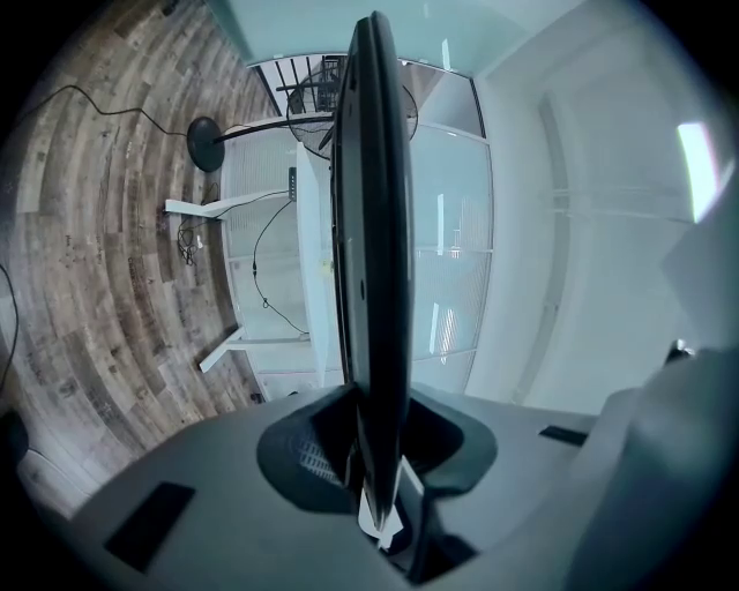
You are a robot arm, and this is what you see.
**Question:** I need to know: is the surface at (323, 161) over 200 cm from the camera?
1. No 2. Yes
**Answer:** 1

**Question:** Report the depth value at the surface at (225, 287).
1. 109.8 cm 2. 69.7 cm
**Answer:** 1

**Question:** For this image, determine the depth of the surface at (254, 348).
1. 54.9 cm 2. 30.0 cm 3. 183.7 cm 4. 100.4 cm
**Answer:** 4

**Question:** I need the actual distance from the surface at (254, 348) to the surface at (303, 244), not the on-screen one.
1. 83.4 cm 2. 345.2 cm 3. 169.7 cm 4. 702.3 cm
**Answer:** 1

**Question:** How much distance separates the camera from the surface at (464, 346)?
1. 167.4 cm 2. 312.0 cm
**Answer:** 1

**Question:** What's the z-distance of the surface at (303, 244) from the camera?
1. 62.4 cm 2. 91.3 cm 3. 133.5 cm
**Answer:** 1

